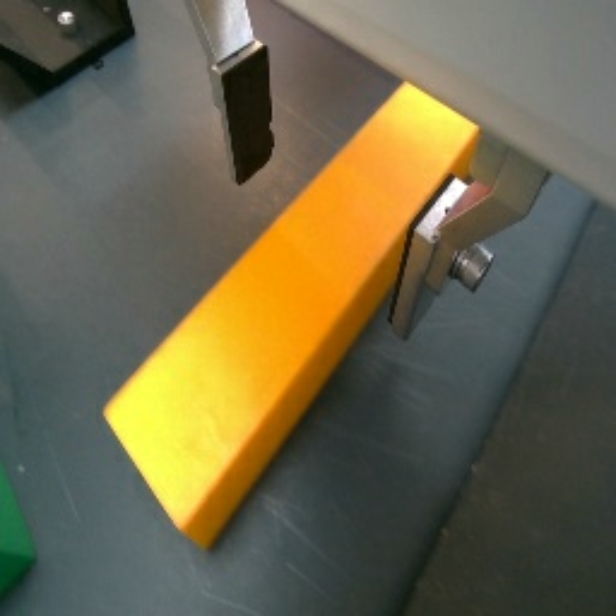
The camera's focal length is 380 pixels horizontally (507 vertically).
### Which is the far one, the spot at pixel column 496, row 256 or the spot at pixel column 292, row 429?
the spot at pixel column 496, row 256

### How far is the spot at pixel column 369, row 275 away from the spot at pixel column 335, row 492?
6.1 centimeters

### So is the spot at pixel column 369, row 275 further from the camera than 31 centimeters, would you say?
no

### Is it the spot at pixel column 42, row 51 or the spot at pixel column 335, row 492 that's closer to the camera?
the spot at pixel column 335, row 492

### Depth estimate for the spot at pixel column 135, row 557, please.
12.9 centimeters

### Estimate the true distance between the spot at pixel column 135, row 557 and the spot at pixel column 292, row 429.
6.4 centimeters

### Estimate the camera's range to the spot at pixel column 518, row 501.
11.7 centimeters

